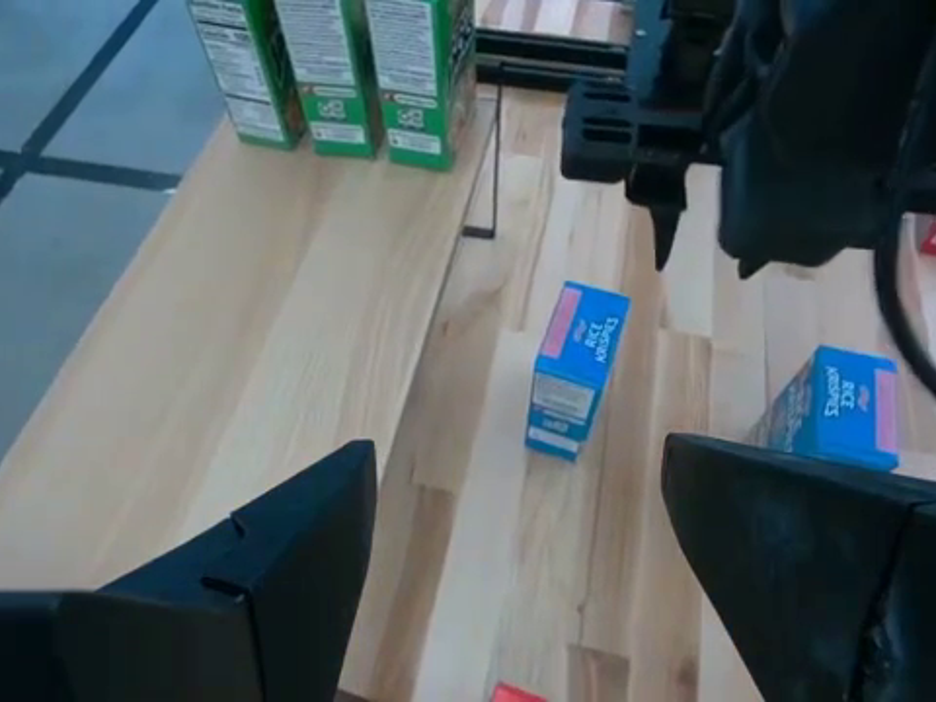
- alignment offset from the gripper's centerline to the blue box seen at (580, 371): 6 cm to the right, 8 cm down
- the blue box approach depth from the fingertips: 26 cm
